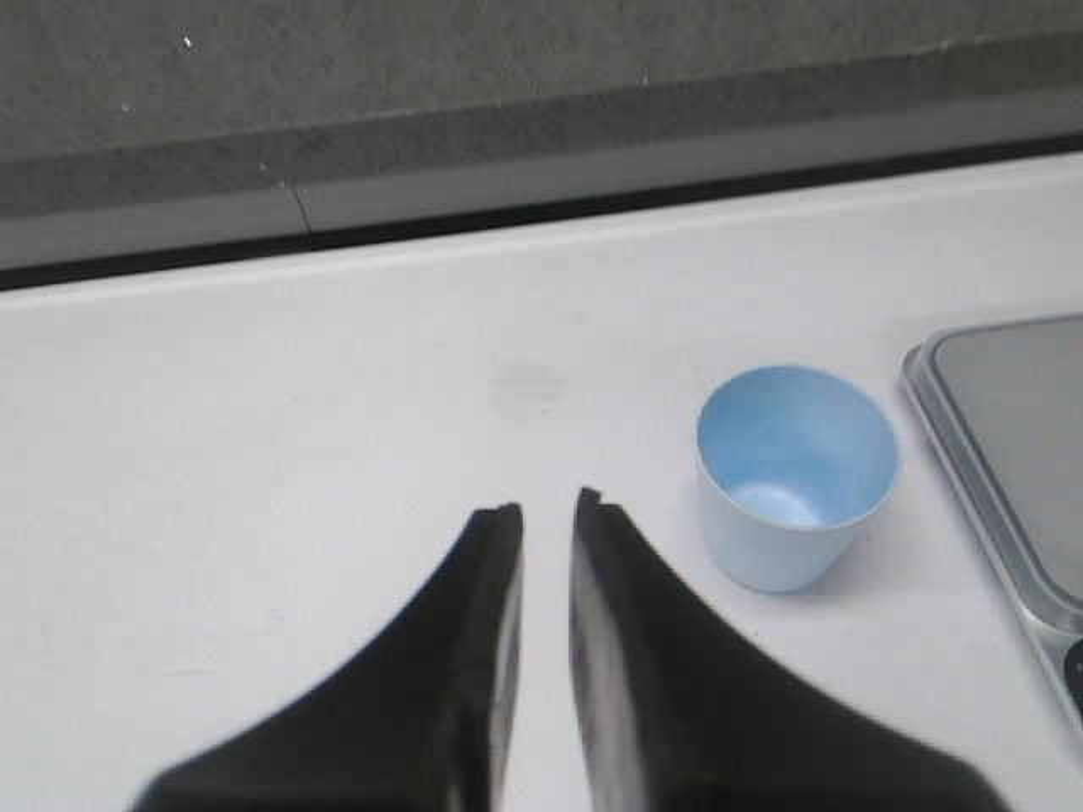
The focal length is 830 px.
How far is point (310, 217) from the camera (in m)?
0.502
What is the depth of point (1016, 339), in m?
0.394
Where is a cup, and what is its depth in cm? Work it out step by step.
Location: (799, 452)
Edge pixels: (797, 366), (797, 587)
Span in pixels = 587 - 366 = 221 px
Real span ≈ 9.3 cm
Depth = focal length · real span / span in pixels = 830 · 9.3 / 221 = 34.9 cm
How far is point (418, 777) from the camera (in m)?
0.055
